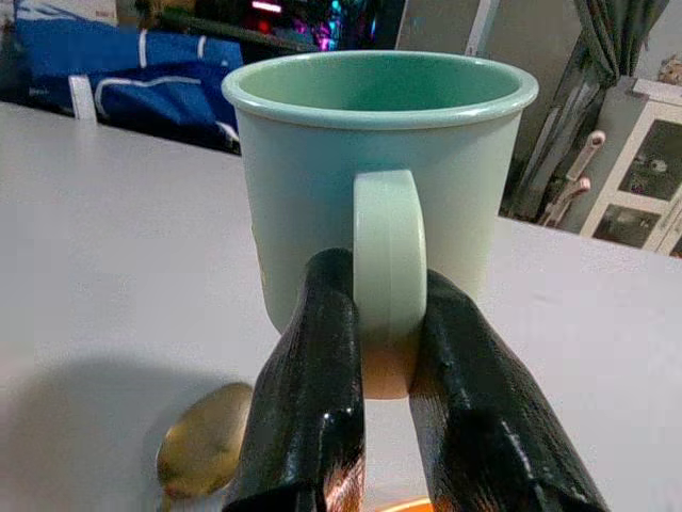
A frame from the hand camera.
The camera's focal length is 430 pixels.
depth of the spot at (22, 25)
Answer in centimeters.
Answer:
62.2 cm.
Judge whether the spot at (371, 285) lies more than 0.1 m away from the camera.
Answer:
No.
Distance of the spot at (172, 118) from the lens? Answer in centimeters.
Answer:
66.3 cm.
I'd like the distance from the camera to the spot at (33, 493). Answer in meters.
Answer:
0.180 m.
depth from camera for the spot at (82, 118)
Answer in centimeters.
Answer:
62.8 cm.
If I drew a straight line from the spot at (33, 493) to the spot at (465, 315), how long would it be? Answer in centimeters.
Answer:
20.4 cm.
